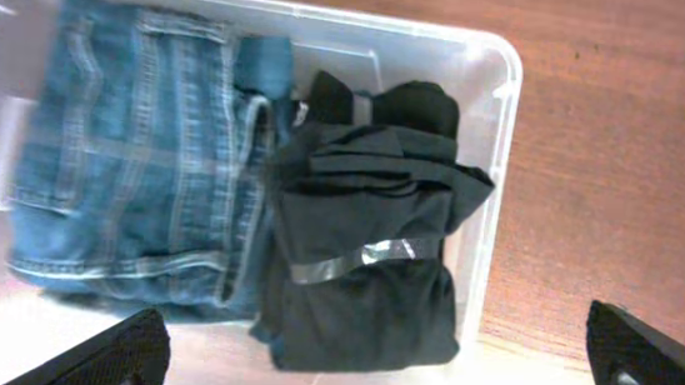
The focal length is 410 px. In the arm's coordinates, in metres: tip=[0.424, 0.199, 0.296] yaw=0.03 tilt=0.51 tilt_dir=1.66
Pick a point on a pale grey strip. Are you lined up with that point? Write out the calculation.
Pale grey strip: pixel (370, 254)
Going straight down, the gripper lands at: (370, 260)
Offset right in the image ≈ 0.000 m
Offset up in the image ≈ 0.004 m
Image right, in the arm's axes = (cos(yaw), sin(yaw)) = (cos(0.03), sin(0.03)) = (1.000, 0.030)
Image up, in the arm's axes = (-sin(yaw), cos(yaw)) = (-0.030, 1.000)
Move = offset right · image right + offset up · image up = 0.000 · (1.000, 0.030) + 0.004 · (-0.030, 1.000) = (0.000, 0.004) m
Goal = tip + move = (0.424, 0.199) + (0.000, 0.004) = (0.424, 0.203) m
Length of the move = √(0.000² + 0.004²) = 0.004 m
Lined up (within 0.02 m)? 0.004 < 0.02, so yes
